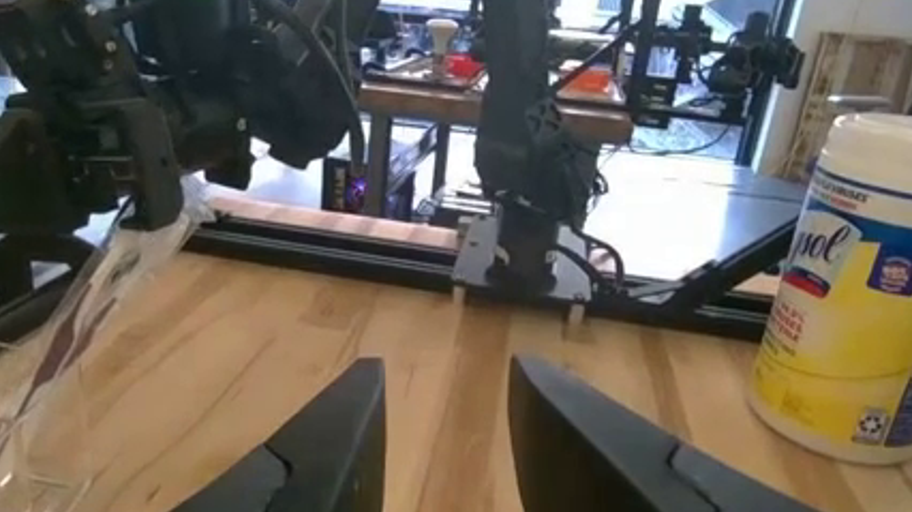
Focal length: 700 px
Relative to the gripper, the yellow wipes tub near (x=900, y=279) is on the right.
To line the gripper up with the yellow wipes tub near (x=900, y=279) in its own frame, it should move 285 millimeters right and 90 millimeters down.
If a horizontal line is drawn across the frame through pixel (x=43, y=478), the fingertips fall above it.
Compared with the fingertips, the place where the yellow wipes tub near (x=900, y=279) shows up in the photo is higher.
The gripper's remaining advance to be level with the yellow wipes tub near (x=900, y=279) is 275 millimeters.
